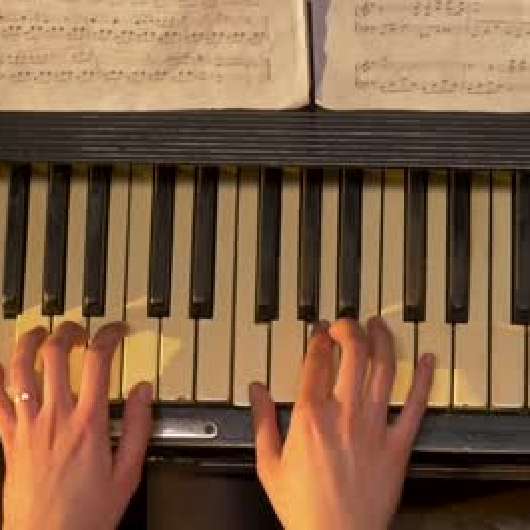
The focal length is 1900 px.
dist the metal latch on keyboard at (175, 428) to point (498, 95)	29.2cm
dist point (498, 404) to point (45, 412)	28.3cm
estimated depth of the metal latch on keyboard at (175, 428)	119.1cm
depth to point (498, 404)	118.3cm
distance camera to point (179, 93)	109.3cm
